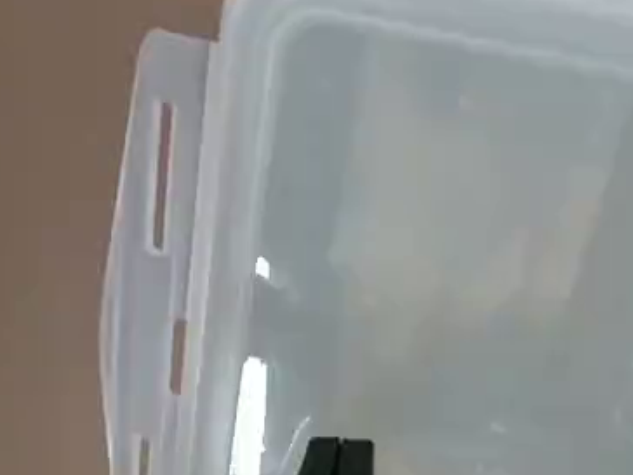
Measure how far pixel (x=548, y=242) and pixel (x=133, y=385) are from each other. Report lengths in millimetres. 202 millimetres
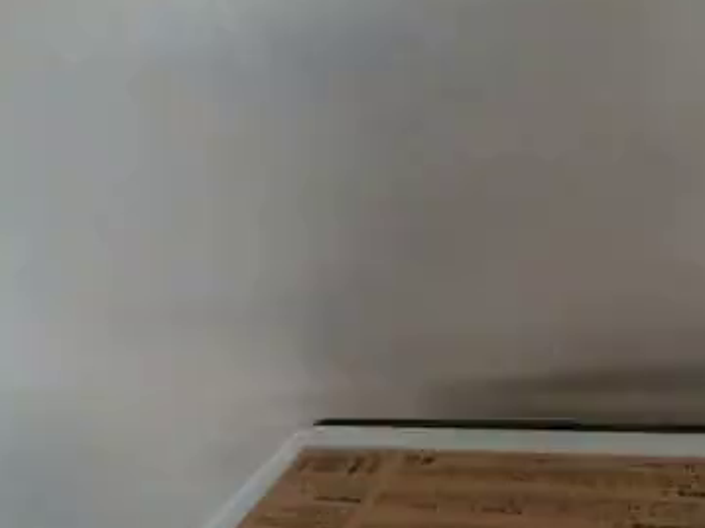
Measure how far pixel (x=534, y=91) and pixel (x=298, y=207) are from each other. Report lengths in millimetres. 91 millimetres
